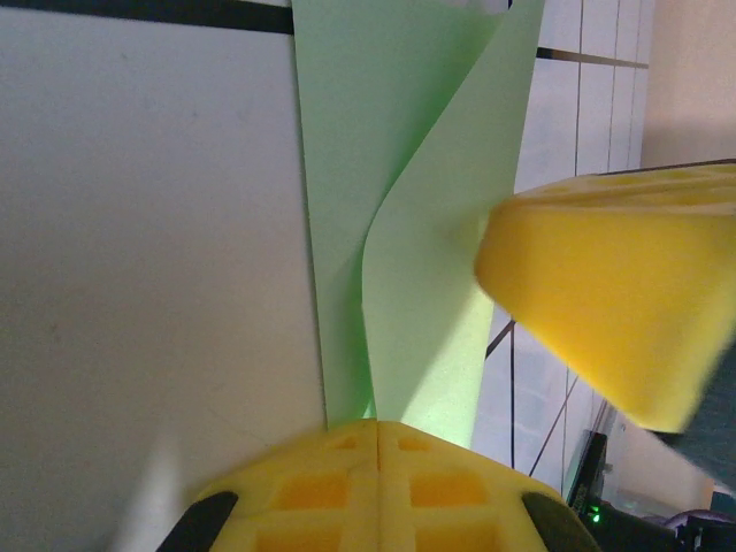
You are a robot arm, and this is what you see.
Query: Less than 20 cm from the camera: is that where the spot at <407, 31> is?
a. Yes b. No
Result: a
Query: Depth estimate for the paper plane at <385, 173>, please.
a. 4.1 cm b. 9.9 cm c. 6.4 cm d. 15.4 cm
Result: b
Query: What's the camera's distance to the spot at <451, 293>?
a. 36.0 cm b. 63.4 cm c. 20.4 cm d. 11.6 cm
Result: d
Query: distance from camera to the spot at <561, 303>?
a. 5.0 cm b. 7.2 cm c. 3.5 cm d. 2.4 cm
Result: b
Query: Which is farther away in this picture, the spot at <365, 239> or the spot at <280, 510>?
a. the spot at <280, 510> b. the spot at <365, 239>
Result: b
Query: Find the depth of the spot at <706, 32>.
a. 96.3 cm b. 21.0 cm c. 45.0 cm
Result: c
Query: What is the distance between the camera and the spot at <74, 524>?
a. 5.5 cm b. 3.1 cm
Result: a
